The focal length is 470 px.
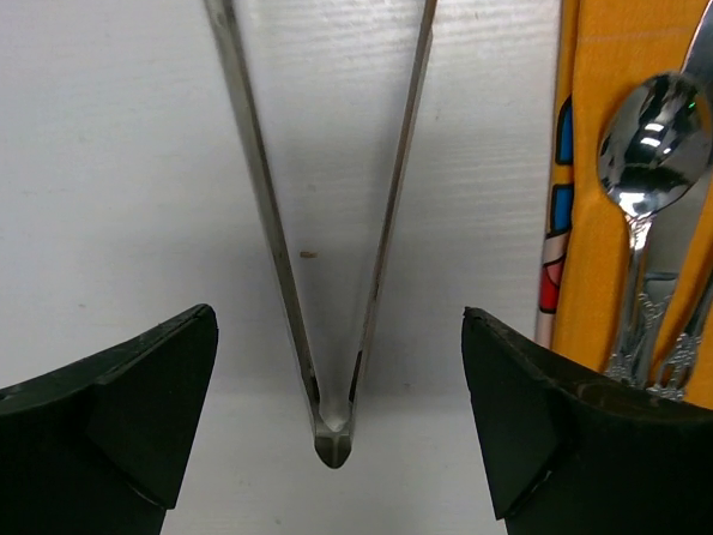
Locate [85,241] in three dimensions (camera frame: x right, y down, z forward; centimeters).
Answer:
(-12.4, -1.2, 21.3)

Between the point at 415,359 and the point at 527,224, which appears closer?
the point at 527,224

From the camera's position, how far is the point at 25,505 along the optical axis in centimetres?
6.7

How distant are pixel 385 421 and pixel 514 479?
0.140 metres

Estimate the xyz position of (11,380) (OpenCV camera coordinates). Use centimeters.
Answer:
(-18.3, 6.0, 24.6)

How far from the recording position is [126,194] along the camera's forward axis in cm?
20.3

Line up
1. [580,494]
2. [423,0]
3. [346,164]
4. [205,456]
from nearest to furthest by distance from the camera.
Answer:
1. [580,494]
2. [423,0]
3. [346,164]
4. [205,456]

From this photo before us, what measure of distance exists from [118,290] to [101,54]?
10.3 centimetres

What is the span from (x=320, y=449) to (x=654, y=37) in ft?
0.748

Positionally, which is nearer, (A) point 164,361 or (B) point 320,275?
(A) point 164,361

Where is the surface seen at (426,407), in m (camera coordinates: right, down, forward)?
(0.034, 0.068, 0.229)

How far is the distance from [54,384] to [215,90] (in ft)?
0.440

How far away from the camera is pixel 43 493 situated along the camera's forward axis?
0.069 metres

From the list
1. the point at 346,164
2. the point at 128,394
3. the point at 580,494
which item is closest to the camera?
the point at 580,494

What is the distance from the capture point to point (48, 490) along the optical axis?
0.229 feet

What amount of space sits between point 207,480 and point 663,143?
0.878 feet

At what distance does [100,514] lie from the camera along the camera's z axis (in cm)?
8.4

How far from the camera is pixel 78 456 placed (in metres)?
0.077

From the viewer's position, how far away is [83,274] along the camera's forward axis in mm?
219

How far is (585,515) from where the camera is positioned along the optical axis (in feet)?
0.236

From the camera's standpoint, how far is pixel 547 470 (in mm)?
83

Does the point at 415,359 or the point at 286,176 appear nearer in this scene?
the point at 286,176
